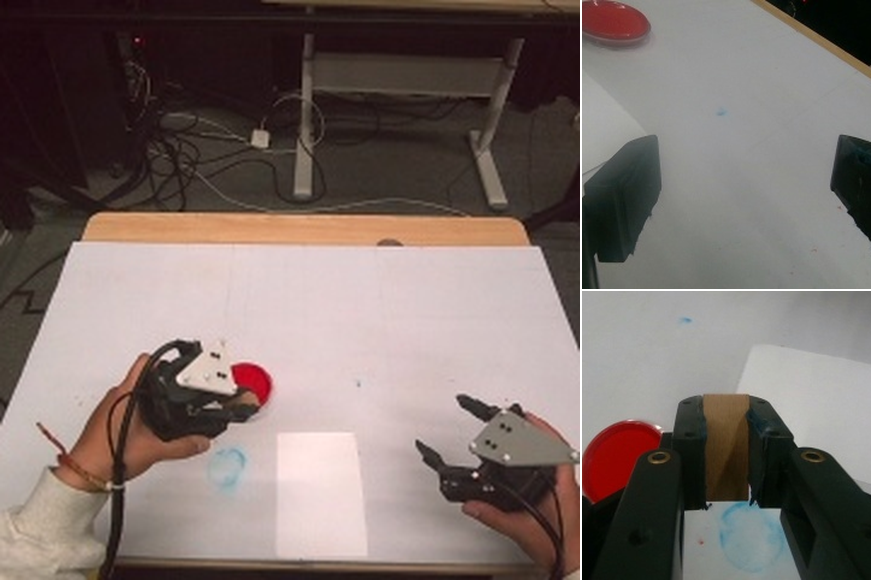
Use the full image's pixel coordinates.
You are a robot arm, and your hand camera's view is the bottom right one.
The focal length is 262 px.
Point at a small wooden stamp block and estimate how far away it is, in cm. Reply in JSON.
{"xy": [727, 443], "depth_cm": 9.4}
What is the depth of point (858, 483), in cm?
19.5
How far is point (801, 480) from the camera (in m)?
0.067
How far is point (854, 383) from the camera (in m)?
0.222
